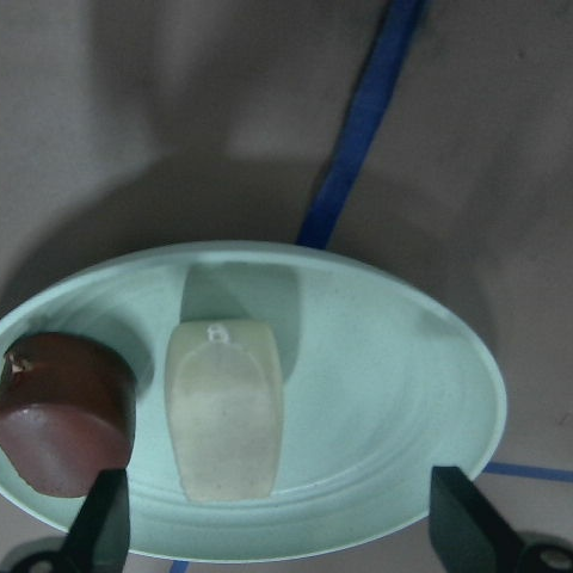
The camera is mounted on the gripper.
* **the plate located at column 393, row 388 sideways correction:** Right 50 mm.
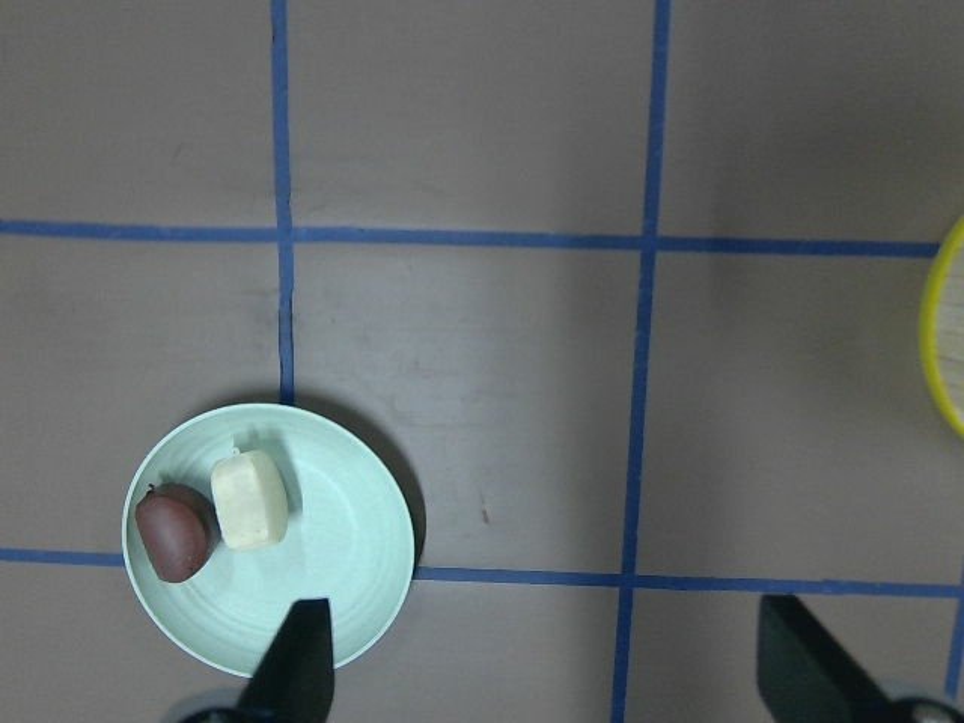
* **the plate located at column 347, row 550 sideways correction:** Left 112 mm.
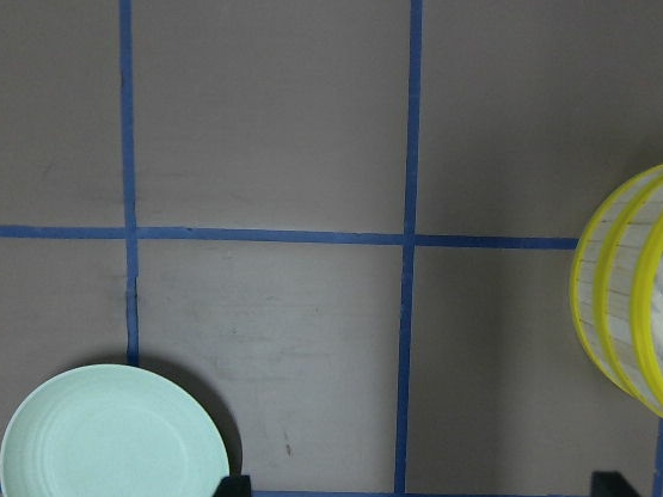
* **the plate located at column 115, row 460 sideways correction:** Left 249 mm.
